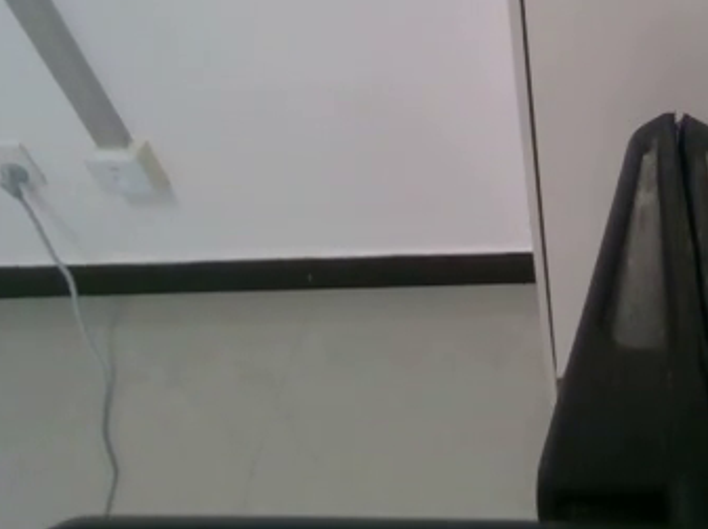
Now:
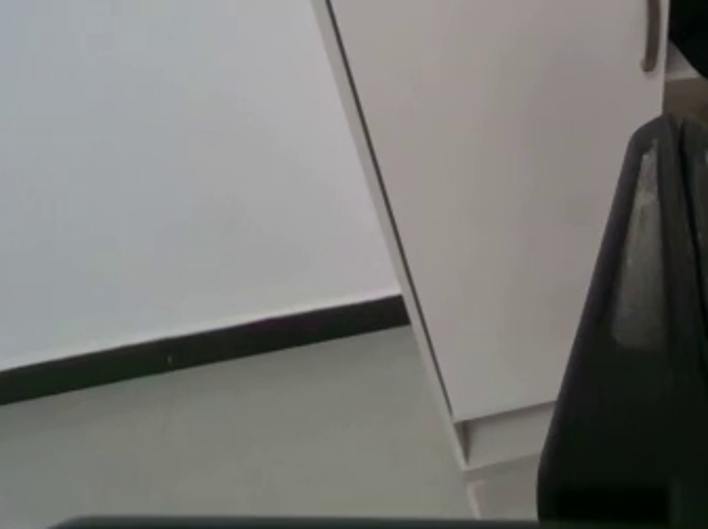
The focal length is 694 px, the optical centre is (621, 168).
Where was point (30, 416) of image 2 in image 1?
[193, 308]
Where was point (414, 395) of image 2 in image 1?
[519, 349]
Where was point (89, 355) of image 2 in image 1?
[245, 263]
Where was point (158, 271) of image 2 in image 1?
[313, 196]
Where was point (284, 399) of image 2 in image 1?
[402, 332]
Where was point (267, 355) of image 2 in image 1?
[392, 290]
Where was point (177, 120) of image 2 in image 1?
[351, 59]
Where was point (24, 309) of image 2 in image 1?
[201, 212]
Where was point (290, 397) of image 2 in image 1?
[408, 331]
